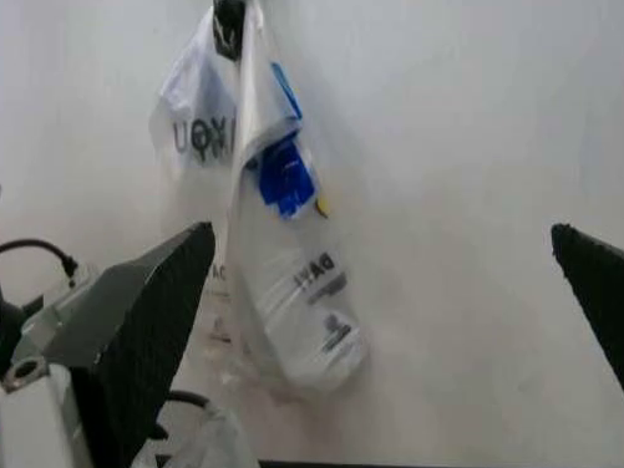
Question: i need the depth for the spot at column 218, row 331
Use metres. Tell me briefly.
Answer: 0.577 metres or so.

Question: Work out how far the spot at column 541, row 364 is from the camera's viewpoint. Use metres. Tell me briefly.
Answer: Roughly 0.514 metres from the viewpoint.

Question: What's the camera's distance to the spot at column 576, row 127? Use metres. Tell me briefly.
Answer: Roughly 0.437 metres.

